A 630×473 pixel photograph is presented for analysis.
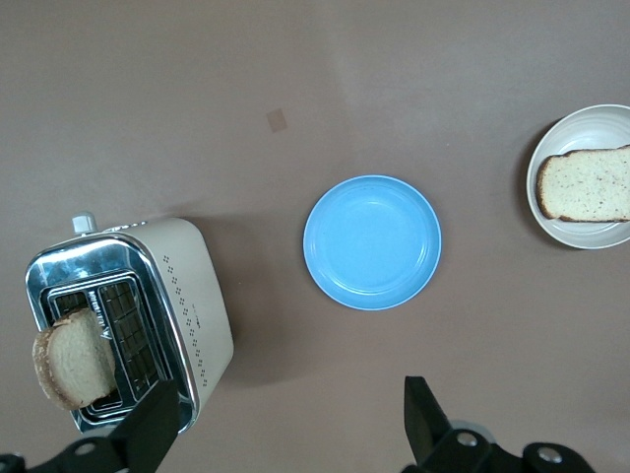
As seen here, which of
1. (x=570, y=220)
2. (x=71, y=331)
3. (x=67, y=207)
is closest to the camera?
(x=71, y=331)

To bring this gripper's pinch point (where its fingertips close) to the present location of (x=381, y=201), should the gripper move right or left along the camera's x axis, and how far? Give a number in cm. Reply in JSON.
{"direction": "right", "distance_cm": 10.2}

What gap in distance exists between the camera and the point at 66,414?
2.097ft

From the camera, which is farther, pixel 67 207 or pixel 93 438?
pixel 67 207

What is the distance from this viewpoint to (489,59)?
20.80 inches

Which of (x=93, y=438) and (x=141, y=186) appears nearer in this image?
(x=93, y=438)

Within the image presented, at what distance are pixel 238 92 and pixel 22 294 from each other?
1.553ft

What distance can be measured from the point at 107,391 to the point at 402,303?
0.396 meters

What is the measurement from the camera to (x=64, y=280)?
1.339ft

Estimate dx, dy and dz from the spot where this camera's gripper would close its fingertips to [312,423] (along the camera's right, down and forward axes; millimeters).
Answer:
(1, 238, 461)

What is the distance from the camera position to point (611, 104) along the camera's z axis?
515mm

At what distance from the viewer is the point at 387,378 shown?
60.8 cm

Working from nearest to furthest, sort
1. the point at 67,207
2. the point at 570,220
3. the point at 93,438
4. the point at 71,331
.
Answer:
the point at 93,438 → the point at 71,331 → the point at 570,220 → the point at 67,207

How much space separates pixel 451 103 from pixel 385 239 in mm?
214

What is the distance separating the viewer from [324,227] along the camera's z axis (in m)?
0.562

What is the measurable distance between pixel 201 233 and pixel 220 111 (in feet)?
0.588

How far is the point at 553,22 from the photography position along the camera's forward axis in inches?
20.40

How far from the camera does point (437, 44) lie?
52.8 cm

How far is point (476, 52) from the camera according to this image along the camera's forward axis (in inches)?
20.77

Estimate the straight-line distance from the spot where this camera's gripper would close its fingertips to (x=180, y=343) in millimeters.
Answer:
301

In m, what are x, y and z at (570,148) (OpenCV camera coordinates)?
(0.359, -0.131, 0.538)

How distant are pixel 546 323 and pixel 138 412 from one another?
24.49 inches

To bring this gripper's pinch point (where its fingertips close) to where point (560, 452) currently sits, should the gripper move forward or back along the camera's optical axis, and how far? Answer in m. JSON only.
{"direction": "back", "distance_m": 0.071}

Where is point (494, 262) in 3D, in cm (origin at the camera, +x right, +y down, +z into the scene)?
(26.6, 3.3, 57.2)

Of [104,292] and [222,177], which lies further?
[222,177]

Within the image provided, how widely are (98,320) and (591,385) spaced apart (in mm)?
710

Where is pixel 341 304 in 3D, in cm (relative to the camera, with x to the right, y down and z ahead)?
(3.5, 9.9, 59.1)
